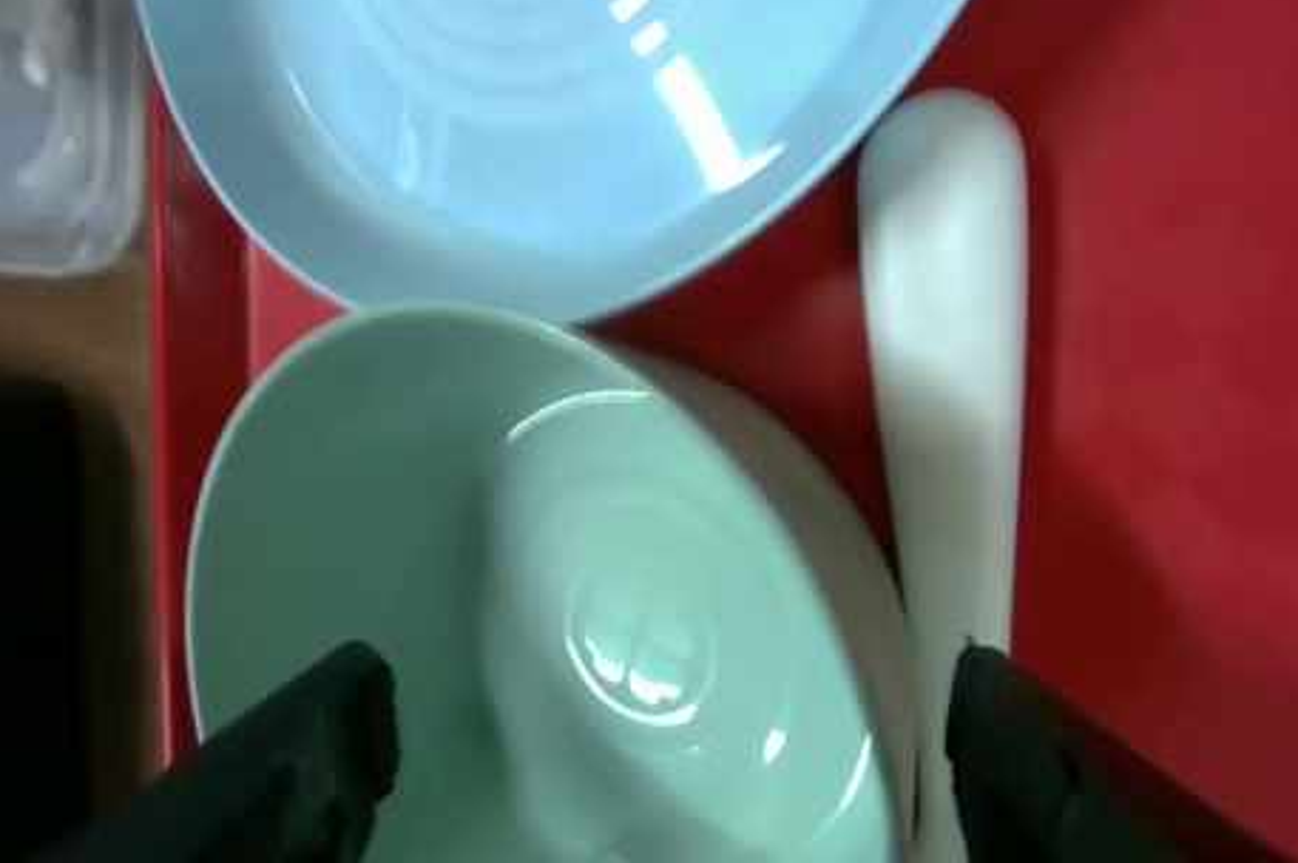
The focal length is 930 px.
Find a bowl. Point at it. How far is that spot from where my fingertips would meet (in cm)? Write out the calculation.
Where the fingertips would meet: at (664, 688), depth ≈ 9.5 cm
Bowl: at (509, 503), depth ≈ 16.5 cm
Ahead = object depth - fingertip depth = 16.5 - 9.5 = 7.0 cm
Right of the fingertips ≈ -2.8 cm
Down from the fingertips ≈ -0.7 cm
Total distance = √(ahead² + right² + down²) = √(7.0² + (-2.8)² + (-0.7)²) = 7.6 cm
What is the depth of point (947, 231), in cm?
12.0
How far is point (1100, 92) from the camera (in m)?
0.116
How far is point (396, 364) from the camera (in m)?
0.135
